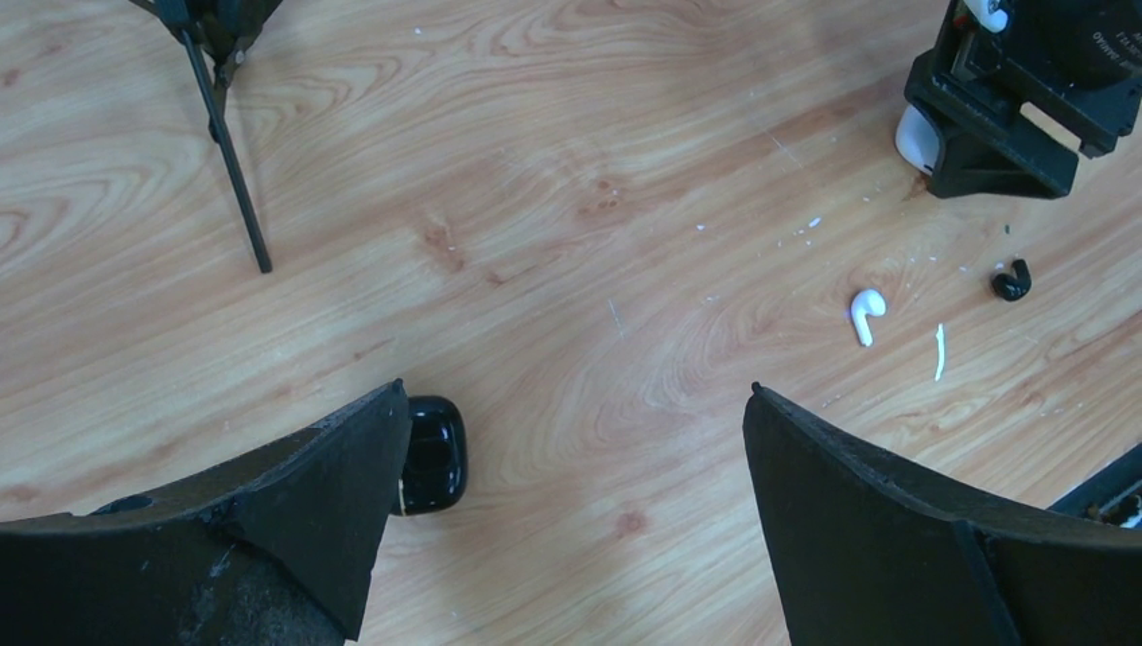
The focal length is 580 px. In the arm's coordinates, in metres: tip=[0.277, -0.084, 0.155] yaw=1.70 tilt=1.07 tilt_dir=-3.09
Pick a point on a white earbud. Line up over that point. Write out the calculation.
White earbud: at (870, 306)
Spot straight below the gripper: (534, 411)
Gap right in the image ≈ 0.186 m
Gap up in the image ≈ 0.061 m
Image right, in the arm's axes = (cos(yaw), sin(yaw)) = (cos(1.70), sin(1.70)) = (-0.129, 0.992)
Image up, in the arm's axes = (-sin(yaw), cos(yaw)) = (-0.992, -0.129)
Move = gap right × image right + gap up × image up = 0.186 × (-0.129, 0.992) + 0.061 × (-0.992, -0.129) = (-0.085, 0.177) m
New position = tip + move = (0.277, -0.084) + (-0.085, 0.177) = (0.192, 0.093) m
Distance to move = √((-0.085)² + 0.177²) = 0.196 m
Lined up before moving (within 0.02 m)? 0.196 ≥ 0.02, so no
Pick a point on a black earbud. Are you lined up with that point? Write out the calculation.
Black earbud: at (1009, 285)
Spot straight below the gripper: (534, 411)
Gap right in the image ≈ 0.279 m
Gap up in the image ≈ 0.079 m
Image right, in the arm's axes = (cos(yaw), sin(yaw)) = (cos(1.70), sin(1.70)) = (-0.129, 0.992)
Image up, in the arm's axes = (-sin(yaw), cos(yaw)) = (-0.992, -0.129)
Move = gap right × image right + gap up × image up = 0.279 × (-0.129, 0.992) + 0.079 × (-0.992, -0.129) = (-0.114, 0.267) m
New position = tip + move = (0.277, -0.084) + (-0.114, 0.267) = (0.163, 0.183) m
Distance to move = √((-0.114)² + 0.267²) = 0.290 m
Lined up (within 0.02 m)? 0.290 ≥ 0.02, so no
